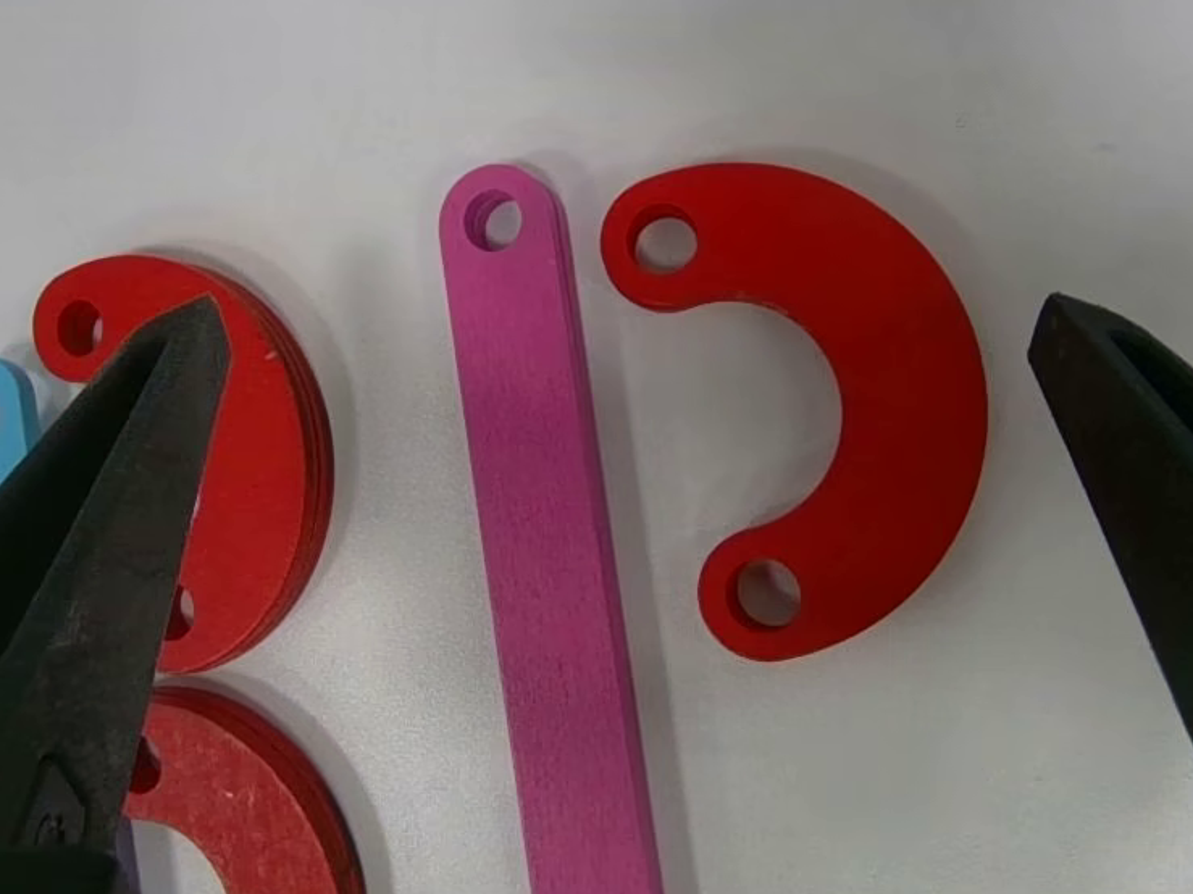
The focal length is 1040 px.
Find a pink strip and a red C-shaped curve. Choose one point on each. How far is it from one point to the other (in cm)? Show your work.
Pink strip: at (593, 867), depth: about 14.4 cm
Red C-shaped curve: at (801, 254), depth: about 13.9 cm
Offset in the image plane: about 8.9 cm
Depth offset = 14.4 - 13.9 = 0.5 cm
Straight-line distance = sqrt(offset in the image plane^2 + depth offset^2) = sqrt(8.9^2 + 0.5^2) = 8.9 cm
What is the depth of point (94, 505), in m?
0.087
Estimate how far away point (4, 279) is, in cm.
19.3
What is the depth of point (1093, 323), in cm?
10.8
